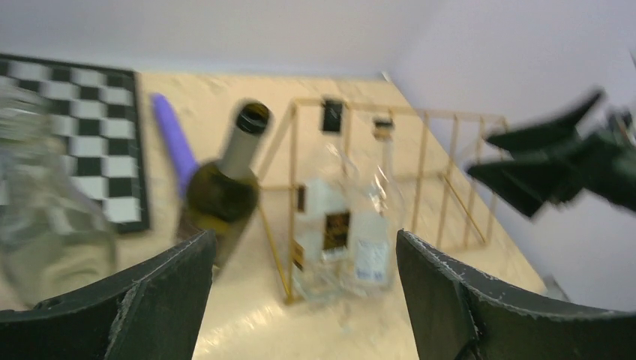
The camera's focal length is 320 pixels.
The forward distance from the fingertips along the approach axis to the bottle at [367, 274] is 5.0 in.
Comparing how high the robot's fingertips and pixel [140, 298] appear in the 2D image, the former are higher.
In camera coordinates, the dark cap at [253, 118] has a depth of 9.3 in.
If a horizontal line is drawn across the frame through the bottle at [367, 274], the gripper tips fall above it.
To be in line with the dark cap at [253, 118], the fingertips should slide 1.7 in to the left.
